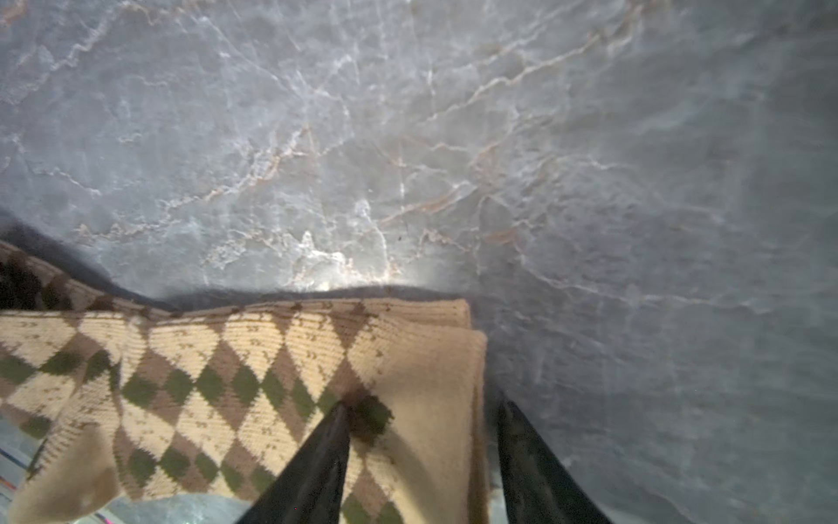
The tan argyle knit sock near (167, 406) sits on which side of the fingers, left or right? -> left
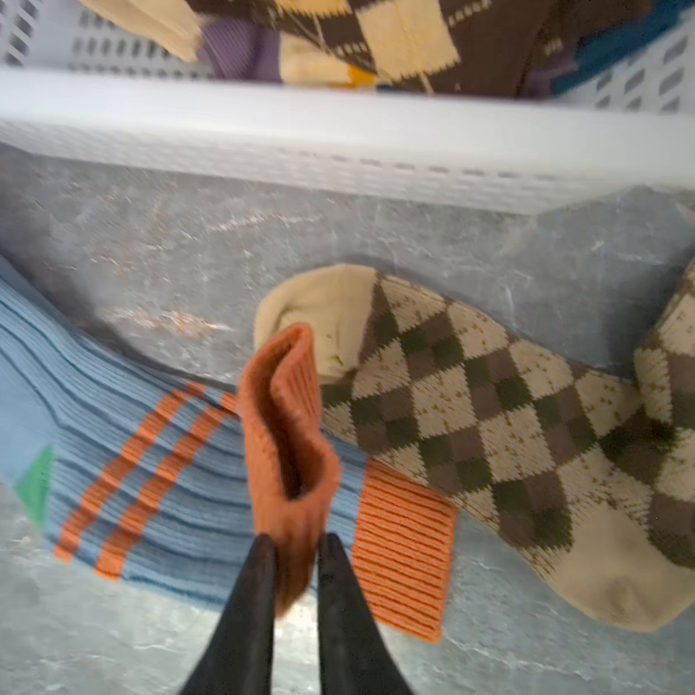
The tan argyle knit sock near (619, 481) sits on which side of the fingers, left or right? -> right
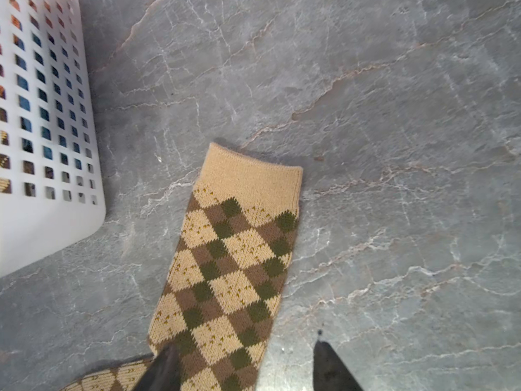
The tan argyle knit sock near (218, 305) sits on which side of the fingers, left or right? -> left
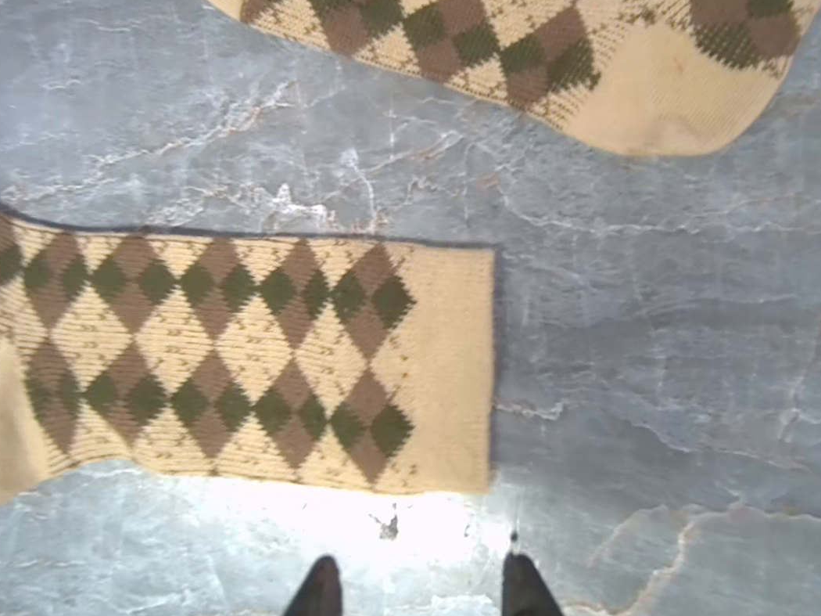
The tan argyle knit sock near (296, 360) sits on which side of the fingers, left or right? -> left
